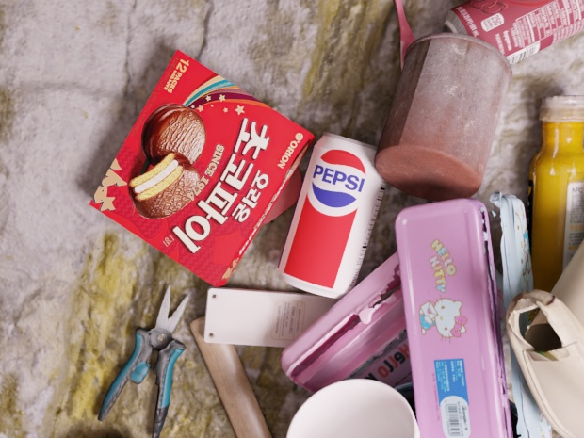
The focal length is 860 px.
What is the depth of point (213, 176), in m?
0.731
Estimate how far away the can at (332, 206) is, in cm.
75.2
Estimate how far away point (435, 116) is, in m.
0.665
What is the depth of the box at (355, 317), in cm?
78.1
